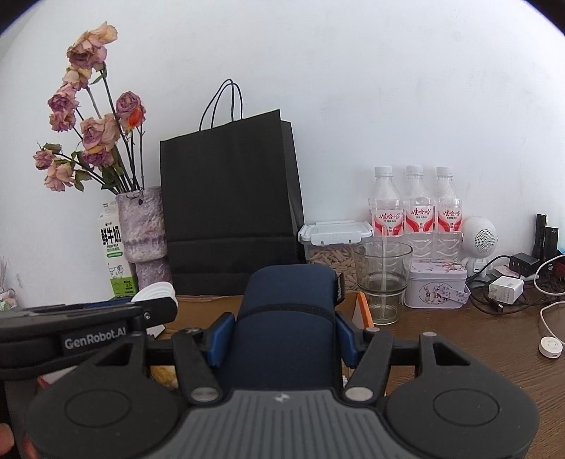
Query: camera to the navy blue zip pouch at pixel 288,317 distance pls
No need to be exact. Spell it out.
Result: one hundred seventeen millimetres
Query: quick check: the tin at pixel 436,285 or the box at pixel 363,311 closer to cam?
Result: the box
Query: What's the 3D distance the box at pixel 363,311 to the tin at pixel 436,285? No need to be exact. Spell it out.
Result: one hundred eighty-two millimetres
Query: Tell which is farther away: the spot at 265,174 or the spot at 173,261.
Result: the spot at 173,261
